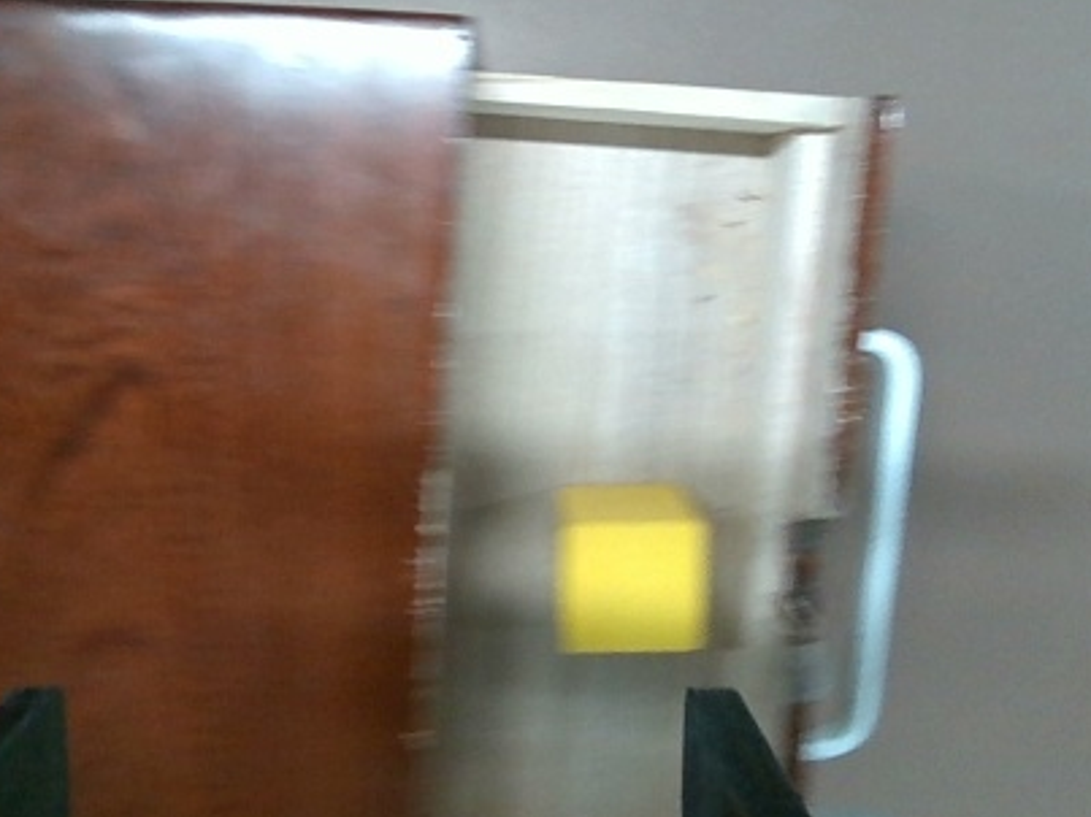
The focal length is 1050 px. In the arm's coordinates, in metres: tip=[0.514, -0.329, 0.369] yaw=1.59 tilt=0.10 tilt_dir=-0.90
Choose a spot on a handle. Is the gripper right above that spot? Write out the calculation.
Handle: at (889, 350)
Spot straight below the gripper: (469, 390)
Error right in the picture ≈ 0.156 m
Error up in the picture ≈ 0.017 m
Picture right, in the arm's axes = (cos(yaw), sin(yaw)) = (cos(1.59), sin(1.59)) = (-0.019, 1.000)
Picture up, in the arm's axes = (-sin(yaw), cos(yaw)) = (-1.000, -0.019)
Move = error right · picture right + error up · picture up = 0.156 · (-0.019, 1.000) + 0.017 · (-1.000, -0.019) = (-0.020, 0.156) m
Target = tip + move = (0.514, -0.329) + (-0.020, 0.156) = (0.494, -0.173) m
Length of the move = √((-0.020)² + 0.156²) = 0.157 m
Lined up (within 0.02 m)? 0.157 ≥ 0.02, so no
